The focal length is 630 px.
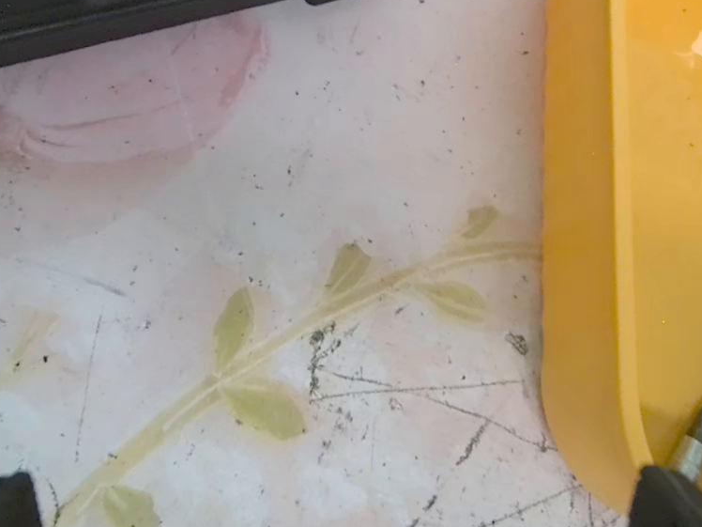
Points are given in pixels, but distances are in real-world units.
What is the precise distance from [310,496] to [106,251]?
0.334 ft

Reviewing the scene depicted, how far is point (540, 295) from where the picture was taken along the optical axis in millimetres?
254

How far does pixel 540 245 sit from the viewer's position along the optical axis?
0.844 ft

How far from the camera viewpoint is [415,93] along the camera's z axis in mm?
251

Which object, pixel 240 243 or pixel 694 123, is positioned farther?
pixel 694 123

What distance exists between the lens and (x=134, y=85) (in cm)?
22.2

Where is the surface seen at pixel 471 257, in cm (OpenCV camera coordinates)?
(4.6, -0.4, 24.9)

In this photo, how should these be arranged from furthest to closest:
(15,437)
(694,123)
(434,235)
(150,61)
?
(694,123)
(434,235)
(150,61)
(15,437)

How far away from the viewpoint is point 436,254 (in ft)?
0.803

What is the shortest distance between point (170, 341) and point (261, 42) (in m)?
0.109

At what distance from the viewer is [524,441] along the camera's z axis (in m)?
0.245

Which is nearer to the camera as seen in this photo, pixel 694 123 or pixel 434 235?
pixel 434 235

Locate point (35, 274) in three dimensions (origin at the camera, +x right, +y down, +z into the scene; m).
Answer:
(-0.103, 0.002, 0.207)

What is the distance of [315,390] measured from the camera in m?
0.227

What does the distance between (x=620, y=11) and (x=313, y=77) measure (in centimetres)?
11.1

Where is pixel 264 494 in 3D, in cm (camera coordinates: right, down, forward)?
(-2.8, 6.8, 21.9)

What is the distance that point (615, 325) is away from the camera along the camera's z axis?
18.7 centimetres

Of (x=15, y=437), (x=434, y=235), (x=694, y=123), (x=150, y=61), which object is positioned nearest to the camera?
(x=15, y=437)

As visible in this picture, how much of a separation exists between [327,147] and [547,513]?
146 millimetres

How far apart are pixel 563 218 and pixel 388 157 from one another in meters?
0.068

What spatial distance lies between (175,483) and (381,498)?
68mm

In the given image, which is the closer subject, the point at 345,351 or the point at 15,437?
the point at 15,437

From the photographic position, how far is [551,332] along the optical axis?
0.235m
